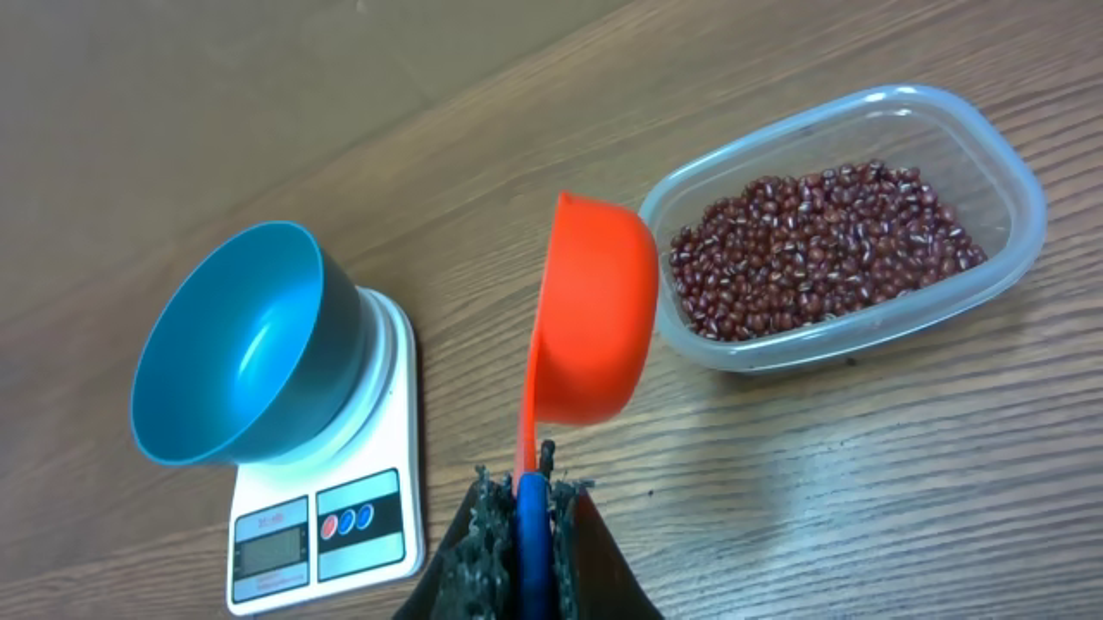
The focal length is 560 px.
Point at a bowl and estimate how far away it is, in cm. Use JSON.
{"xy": [254, 345], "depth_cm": 43.5}
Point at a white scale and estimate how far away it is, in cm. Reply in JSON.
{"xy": [328, 534], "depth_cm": 35.5}
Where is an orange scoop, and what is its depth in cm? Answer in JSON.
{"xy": [598, 291], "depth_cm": 12.8}
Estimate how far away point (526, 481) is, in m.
0.087
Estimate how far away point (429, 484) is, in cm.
36.2
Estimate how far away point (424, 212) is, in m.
0.492
